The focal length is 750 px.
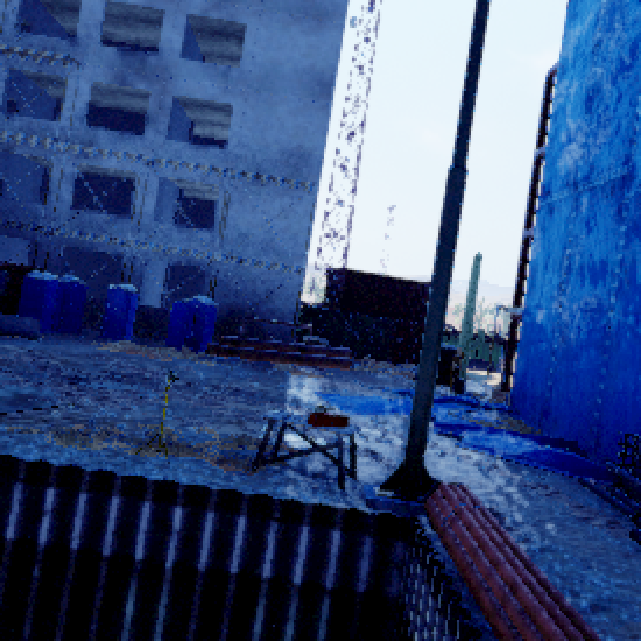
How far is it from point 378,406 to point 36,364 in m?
10.5

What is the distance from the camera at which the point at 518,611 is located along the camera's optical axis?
732cm

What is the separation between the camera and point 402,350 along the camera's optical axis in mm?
42740

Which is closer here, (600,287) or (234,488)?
(234,488)

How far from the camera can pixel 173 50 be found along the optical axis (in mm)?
35007

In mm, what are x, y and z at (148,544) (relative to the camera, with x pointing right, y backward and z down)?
(-2693, -11972, 3435)

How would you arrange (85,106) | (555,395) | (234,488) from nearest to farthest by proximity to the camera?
(234,488) → (555,395) → (85,106)

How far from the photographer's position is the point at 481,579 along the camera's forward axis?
8.46 meters

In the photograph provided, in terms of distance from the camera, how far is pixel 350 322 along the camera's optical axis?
4252 cm

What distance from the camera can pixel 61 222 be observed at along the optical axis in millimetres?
35211

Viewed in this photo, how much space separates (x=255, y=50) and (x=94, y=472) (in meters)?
27.9

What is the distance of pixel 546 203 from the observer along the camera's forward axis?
27.0 meters

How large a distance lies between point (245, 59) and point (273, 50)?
143 cm

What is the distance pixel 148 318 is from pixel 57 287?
5.27 metres

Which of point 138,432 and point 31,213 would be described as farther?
point 31,213

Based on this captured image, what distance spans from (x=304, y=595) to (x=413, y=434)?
3070mm

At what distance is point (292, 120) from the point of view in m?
35.3

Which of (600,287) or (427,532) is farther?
(600,287)

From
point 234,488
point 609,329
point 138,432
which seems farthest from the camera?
point 609,329

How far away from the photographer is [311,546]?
12.1 m

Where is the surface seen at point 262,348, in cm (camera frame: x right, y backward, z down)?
(-249, -3203, 107)

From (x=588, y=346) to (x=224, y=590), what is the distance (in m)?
13.6

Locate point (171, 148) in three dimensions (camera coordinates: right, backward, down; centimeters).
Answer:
(-715, -3518, -838)
